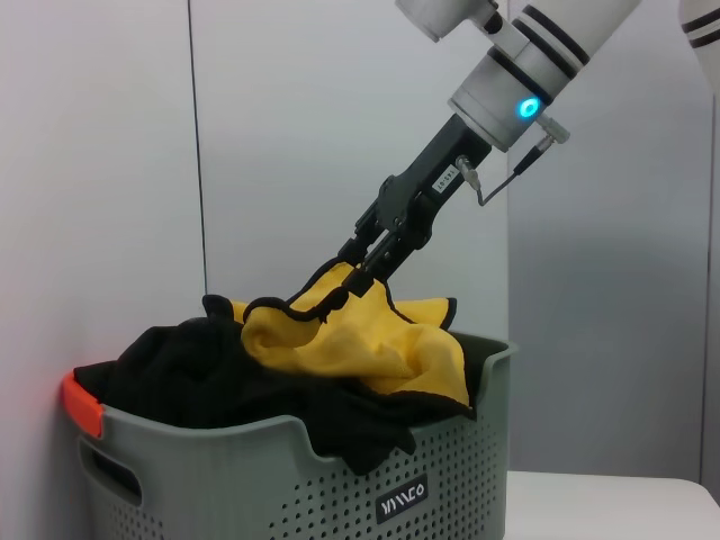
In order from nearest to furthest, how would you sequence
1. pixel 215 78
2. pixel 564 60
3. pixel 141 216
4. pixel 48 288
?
1. pixel 564 60
2. pixel 48 288
3. pixel 141 216
4. pixel 215 78

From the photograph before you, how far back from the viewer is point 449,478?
0.57 metres

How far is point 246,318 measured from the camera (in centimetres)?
59.1

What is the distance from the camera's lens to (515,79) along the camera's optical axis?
0.49m

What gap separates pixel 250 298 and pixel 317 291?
0.28 m

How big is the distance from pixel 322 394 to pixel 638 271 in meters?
1.15

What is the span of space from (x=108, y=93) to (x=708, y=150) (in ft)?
4.00

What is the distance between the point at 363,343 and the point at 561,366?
1022mm

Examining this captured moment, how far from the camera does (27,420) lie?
534mm

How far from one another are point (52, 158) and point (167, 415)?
243mm

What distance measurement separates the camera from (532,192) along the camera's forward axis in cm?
143.1

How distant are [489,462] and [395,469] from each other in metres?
0.13

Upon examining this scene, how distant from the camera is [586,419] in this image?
1510 mm

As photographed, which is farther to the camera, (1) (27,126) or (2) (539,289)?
(2) (539,289)

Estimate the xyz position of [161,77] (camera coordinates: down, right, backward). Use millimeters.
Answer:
(-216, -210, -760)

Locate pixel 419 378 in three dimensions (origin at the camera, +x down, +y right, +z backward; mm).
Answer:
(83, 52, -538)

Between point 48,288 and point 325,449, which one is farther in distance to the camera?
point 48,288

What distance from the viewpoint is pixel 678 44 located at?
137.4 cm

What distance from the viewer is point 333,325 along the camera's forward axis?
585 millimetres

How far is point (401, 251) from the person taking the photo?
550 mm

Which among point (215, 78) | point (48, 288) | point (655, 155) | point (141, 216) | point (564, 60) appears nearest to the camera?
point (564, 60)

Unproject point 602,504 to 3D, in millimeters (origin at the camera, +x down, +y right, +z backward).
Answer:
(248, 267, -739)

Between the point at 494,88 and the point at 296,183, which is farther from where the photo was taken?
the point at 296,183
